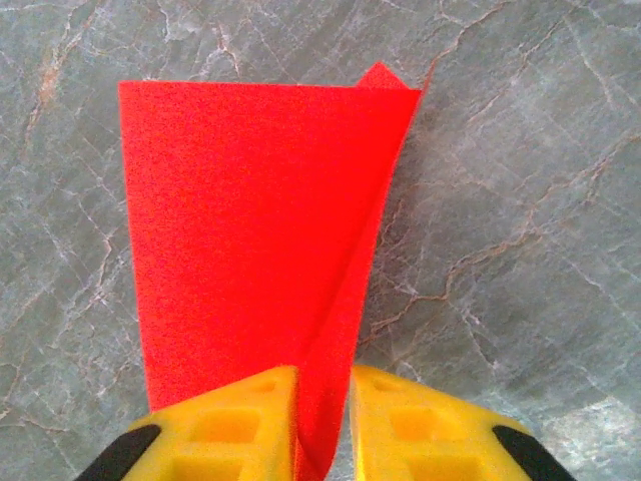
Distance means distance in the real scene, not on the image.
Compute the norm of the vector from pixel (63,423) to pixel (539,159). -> About 20.4 centimeters
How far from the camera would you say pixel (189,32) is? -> About 14.1 centimeters
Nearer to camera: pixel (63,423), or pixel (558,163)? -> Pixel (558,163)
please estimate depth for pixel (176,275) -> About 12.3 centimeters
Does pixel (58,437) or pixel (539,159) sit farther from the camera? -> Pixel (58,437)
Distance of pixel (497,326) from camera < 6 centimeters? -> No
